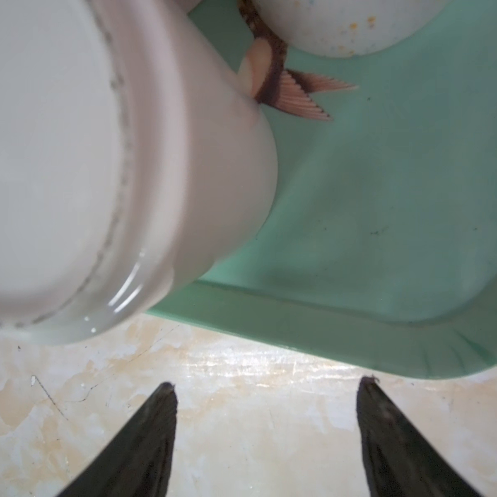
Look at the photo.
Q1. Quick sanity check: is the green tray @ (437, 258) closer than 7 cm to the end effector tips? Reply YES or NO.
A1. NO

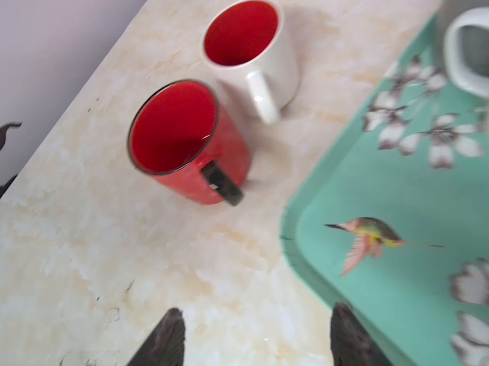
Q2. Quick sanity check: is the tray @ (434, 202) closer than 28 cm to the end effector tips? Reply YES or NO.
A2. YES

